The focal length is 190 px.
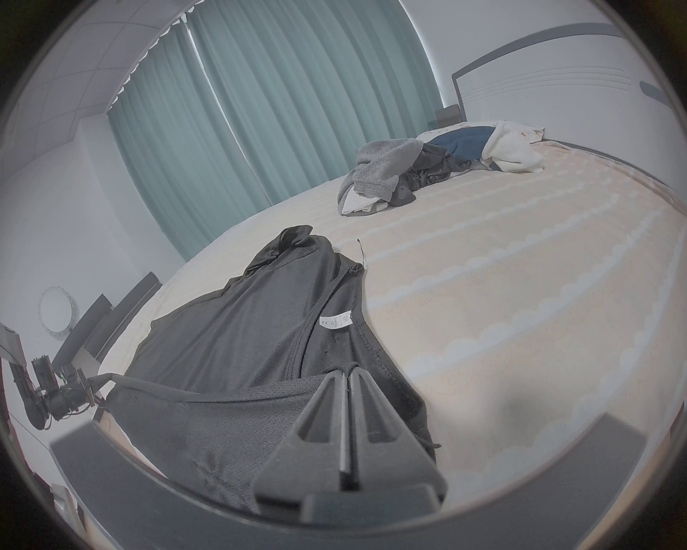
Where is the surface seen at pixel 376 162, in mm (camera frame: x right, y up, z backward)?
(66, 223, -332)

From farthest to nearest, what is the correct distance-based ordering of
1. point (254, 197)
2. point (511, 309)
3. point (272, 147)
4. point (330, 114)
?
point (254, 197) → point (272, 147) → point (330, 114) → point (511, 309)

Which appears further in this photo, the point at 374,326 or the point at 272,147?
the point at 272,147

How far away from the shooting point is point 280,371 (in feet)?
0.468

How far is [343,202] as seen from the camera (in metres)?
0.420

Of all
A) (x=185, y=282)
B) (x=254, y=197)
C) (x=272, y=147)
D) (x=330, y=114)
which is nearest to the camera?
(x=185, y=282)

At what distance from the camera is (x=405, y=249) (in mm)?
230

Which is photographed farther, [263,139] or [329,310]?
[263,139]

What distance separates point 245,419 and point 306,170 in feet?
5.506

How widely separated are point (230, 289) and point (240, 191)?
1656mm

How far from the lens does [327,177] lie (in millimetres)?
1470

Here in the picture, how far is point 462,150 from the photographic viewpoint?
14.22 inches

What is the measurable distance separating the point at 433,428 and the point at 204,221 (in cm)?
239.1

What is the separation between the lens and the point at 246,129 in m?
1.202

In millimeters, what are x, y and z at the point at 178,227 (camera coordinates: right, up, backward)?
(-1997, 577, -1752)

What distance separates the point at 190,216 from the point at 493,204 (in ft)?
8.196

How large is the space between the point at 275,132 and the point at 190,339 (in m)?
1.636

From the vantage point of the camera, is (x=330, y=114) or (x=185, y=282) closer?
(x=185, y=282)

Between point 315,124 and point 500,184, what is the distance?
147.1 centimetres

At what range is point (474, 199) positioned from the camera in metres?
0.265

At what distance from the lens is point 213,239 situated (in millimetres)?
1866

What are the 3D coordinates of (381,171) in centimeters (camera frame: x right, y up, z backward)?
(7.4, 20.0, -32.7)

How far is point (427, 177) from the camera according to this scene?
0.394 metres
